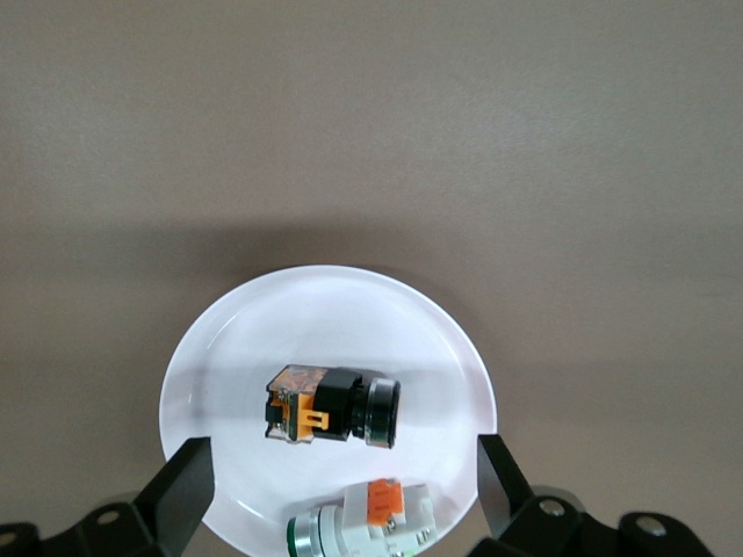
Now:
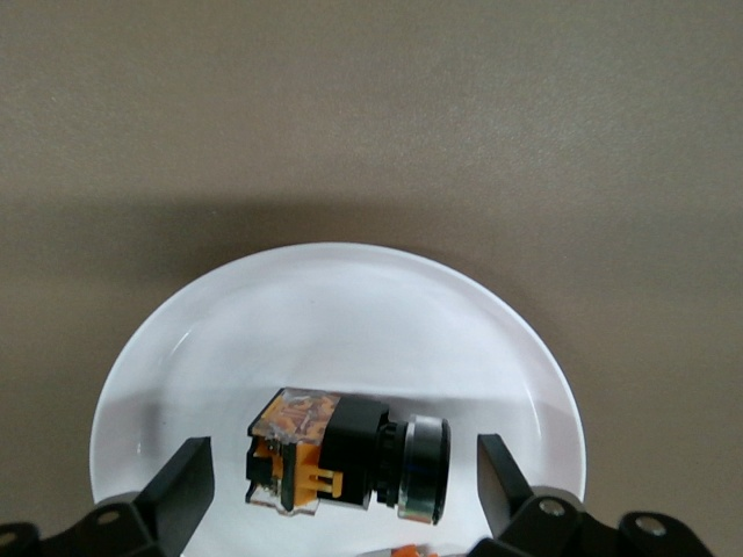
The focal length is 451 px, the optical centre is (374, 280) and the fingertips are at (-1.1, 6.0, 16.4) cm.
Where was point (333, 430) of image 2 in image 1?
[322, 387]
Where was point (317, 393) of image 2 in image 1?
[312, 368]
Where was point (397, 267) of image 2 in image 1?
[367, 281]
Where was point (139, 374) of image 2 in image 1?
[191, 357]
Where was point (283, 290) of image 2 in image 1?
[288, 297]
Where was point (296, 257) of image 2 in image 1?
[297, 274]
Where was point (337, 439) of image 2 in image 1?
[324, 392]
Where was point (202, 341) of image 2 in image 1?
[233, 334]
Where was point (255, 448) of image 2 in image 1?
[271, 400]
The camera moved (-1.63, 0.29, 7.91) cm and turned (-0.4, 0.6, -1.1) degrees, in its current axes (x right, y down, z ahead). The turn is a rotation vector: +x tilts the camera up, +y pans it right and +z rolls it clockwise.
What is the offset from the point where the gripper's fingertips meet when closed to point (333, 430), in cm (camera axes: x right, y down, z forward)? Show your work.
In image 1: (322, 387)
Lens distortion: small
Corrected for the turn = (322, 387) rotated by (0.4, -0.6, 1.1) degrees = (315, 383)
Shift in y = 383 - 430 = -47 px
Pixels from centre = 383 - 280 = 103 px
Depth = (focal length × move down - pixels from centre × move ahead) / shift = (451 × 0.29 - 103 × 7.91) / (-47) = (130.79 - 814.73) / (-47) = -683.94 / (-47) = 14.6 cm
Right of the camera = (x - centre x) × depth / focal length = (333 - 374) × 14.6 / 451 = -1.3 cm
Down from the camera = (y - centre y) × depth / focal length = (430 - 280) × 14.6 / 451 = 4.9 cm
From the fingertips = (right, down, depth) - fingertips = (-1.3, 4.9, 14.6) - (-1.1, 6.0, 16.4) = (-0.2, -1.1, -1.8) cm
Between the fingers? maybe
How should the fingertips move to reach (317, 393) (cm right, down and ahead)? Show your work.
In image 1: (312, 368)
Lens distortion: small
Corrected for the turn = (312, 368) rotated by (0.4, -0.6, 1.1) degrees = (306, 364)
Shift in y = 364 - 393 = -29 px
Pixels from centre = 364 - 280 = 84 px
Depth = (focal length × move down - pixels from centre × move ahead) / shift = (451 × 0.29 - 84 × 7.91) / (-29) = (130.79 - 664.44) / (-29) = -533.65 / (-29) = 18.4 cm
Right of the camera = (x - centre x) × depth / focal length = (317 - 374) × 18.4 / 451 = -2.3 cm
Down from the camera = (y - centre y) × depth / focal length = (393 - 280) × 18.4 / 451 = 4.6 cm
From the fingertips = (right, down, depth) - fingertips = (-2.3, 4.6, 18.4) - (-1.1, 6.0, 16.4) = (-1.2, -1.4, 2.0) cm
Between the fingers? no
